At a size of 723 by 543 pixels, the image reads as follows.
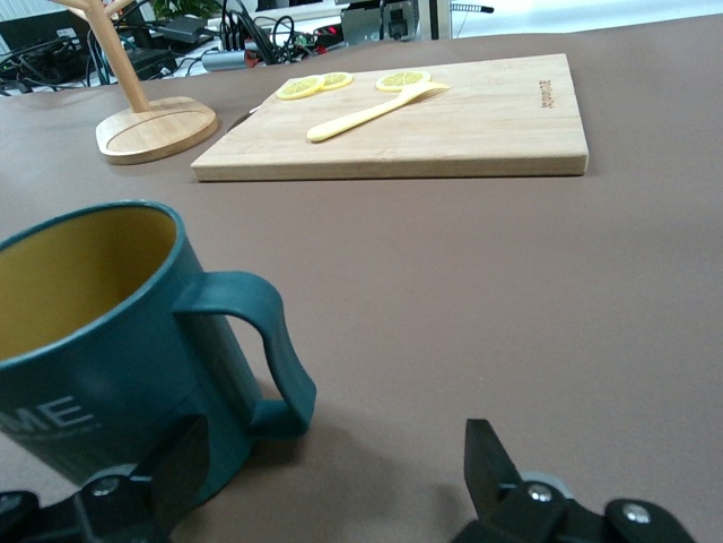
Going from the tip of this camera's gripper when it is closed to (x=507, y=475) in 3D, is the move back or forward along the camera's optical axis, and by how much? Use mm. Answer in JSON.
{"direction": "back", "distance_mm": 49}

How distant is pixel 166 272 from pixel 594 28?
2.295 ft

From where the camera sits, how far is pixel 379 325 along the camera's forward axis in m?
0.228

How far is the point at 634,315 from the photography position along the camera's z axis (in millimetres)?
206

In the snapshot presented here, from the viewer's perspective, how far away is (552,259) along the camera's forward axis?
245 mm

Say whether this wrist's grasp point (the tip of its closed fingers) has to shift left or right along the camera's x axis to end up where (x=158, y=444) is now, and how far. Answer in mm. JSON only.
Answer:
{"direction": "left", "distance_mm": 51}

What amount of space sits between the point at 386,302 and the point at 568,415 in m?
0.105

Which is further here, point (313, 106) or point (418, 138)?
point (313, 106)

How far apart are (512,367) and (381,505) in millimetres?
82

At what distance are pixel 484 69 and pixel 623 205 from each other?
0.266 metres

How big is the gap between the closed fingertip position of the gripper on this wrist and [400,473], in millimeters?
27

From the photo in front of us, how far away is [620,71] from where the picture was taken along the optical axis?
444mm

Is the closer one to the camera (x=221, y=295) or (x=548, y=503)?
(x=548, y=503)

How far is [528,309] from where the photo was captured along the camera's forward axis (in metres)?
0.219

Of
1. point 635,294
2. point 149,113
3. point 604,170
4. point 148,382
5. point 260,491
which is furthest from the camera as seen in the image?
point 149,113

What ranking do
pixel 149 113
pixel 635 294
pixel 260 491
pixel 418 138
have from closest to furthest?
pixel 260 491 → pixel 635 294 → pixel 418 138 → pixel 149 113

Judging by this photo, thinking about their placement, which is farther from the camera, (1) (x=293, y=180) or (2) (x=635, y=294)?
(1) (x=293, y=180)

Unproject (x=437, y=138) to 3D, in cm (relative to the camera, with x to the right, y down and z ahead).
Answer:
(5.9, -11.1, 35.2)

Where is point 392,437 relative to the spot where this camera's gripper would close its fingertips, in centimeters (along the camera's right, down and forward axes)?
(2.2, 0.3, 1.4)

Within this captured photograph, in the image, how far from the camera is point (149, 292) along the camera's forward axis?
0.119 m

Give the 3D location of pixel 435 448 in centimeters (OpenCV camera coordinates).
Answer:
(2.8, 6.8, 17.2)

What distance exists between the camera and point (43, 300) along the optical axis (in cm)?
16.3

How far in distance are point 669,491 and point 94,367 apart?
183 mm

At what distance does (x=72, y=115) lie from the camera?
685mm

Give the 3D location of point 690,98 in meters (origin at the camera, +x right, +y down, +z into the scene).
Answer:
(0.278, -0.151, 0.370)

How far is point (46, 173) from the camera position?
0.494 m
